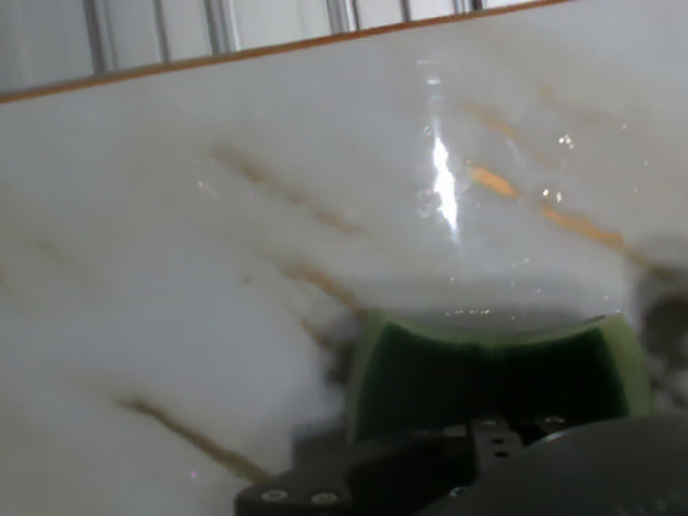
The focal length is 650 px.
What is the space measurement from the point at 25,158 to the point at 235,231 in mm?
83

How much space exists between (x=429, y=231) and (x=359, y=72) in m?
0.064

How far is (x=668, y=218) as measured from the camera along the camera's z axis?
0.743 ft

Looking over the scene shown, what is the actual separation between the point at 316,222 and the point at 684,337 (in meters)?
0.140

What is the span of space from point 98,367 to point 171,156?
0.083 metres

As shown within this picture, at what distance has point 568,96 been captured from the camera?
230 millimetres

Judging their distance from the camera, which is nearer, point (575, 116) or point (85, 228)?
point (575, 116)

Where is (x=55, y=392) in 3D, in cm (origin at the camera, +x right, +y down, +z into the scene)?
(-10.8, 5.0, 25.2)

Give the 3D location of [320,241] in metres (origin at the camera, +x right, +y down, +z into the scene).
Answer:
(-0.009, -0.006, 0.241)

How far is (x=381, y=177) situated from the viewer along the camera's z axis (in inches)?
9.37

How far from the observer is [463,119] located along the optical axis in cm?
23.4

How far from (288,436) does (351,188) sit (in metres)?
0.095

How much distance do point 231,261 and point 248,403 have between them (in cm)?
5.3

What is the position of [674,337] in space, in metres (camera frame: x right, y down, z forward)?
(0.119, 0.029, 0.227)

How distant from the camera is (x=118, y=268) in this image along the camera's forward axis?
249 millimetres

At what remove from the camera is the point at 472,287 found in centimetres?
23.5

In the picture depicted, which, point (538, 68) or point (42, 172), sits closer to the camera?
point (538, 68)

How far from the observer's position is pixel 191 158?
0.245 metres

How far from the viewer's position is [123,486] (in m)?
0.250

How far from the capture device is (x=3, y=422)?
25.4 centimetres
